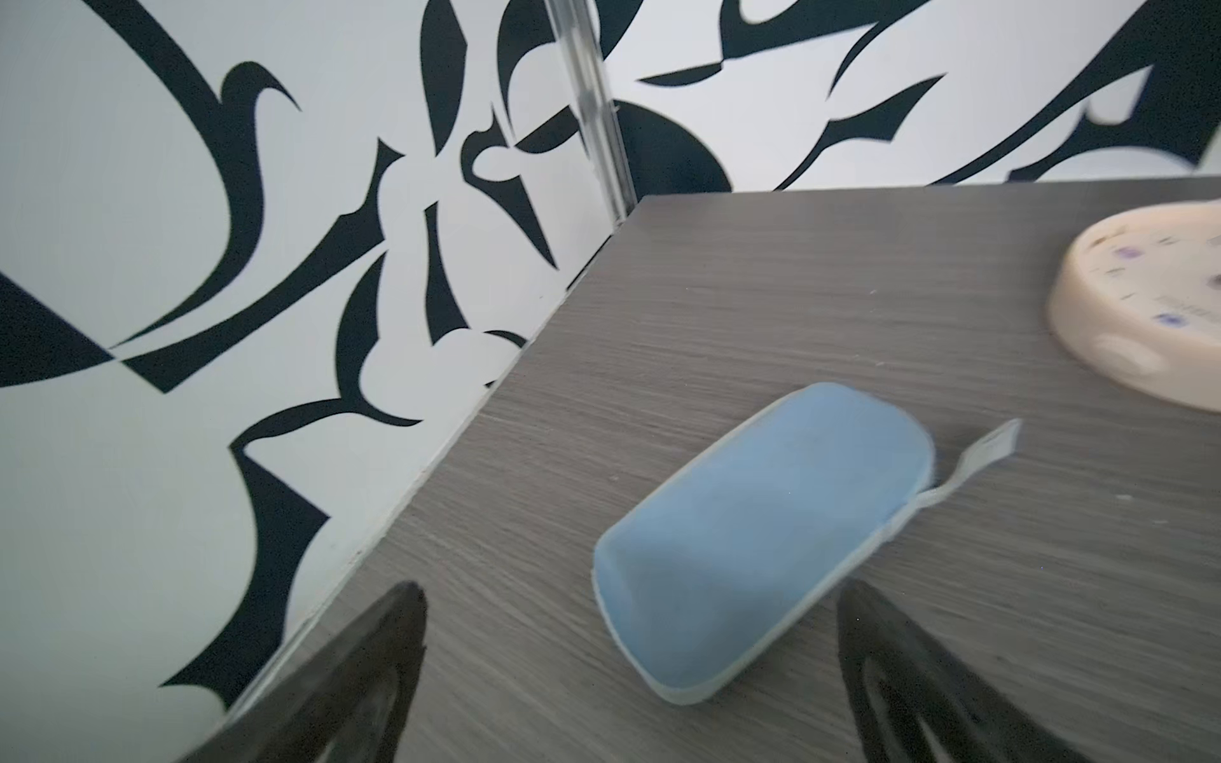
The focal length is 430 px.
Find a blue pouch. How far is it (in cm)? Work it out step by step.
Location: (714, 565)
Endpoints: (618, 645), (905, 412)
Apparent span = √((905 − 618)² + (645 − 412)²) = 370 px
Physical span ≈ 17.8 cm
Distance = focal length × physical span ÷ apparent span = 430 × 17.8 ÷ 370 = 20.7 cm
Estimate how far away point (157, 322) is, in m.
0.238
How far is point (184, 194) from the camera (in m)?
0.241
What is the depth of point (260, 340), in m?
0.278
